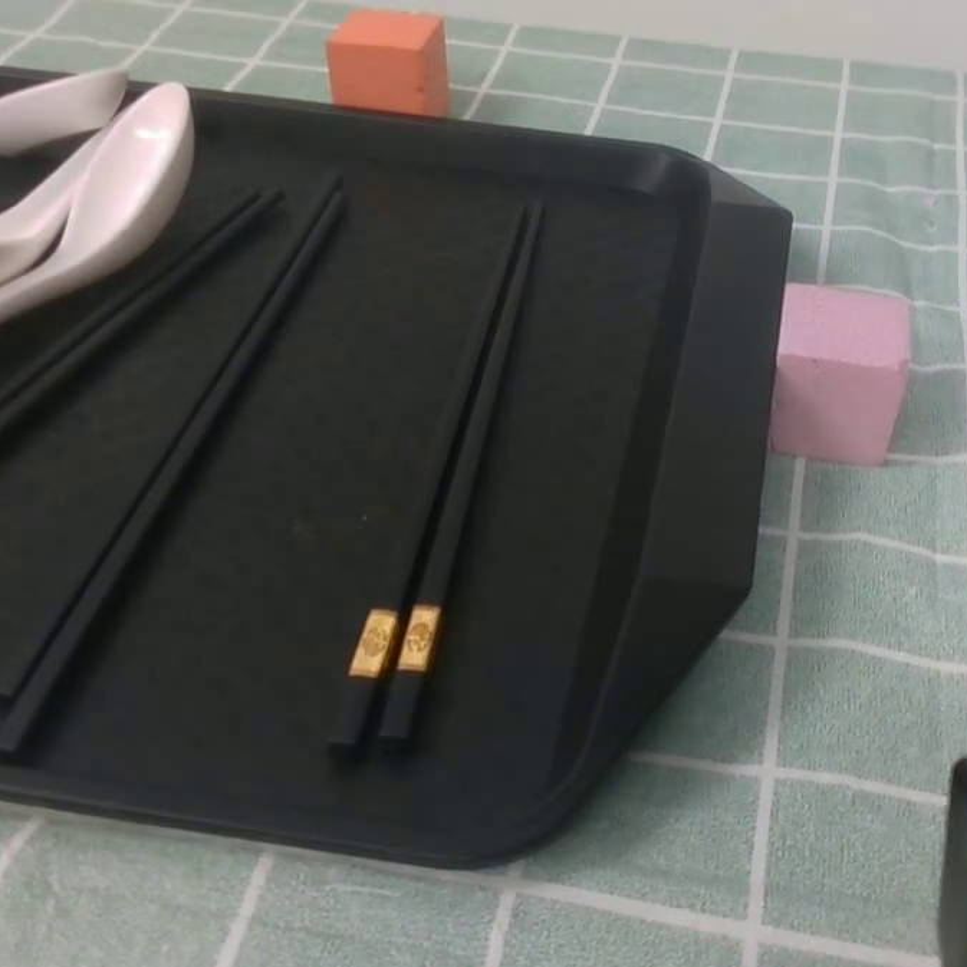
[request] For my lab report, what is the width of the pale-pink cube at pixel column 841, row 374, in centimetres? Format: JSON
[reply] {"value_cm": 3.5}
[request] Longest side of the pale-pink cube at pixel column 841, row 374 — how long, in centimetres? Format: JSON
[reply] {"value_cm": 5.0}
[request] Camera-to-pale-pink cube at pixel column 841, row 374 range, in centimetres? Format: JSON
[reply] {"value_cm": 35.3}
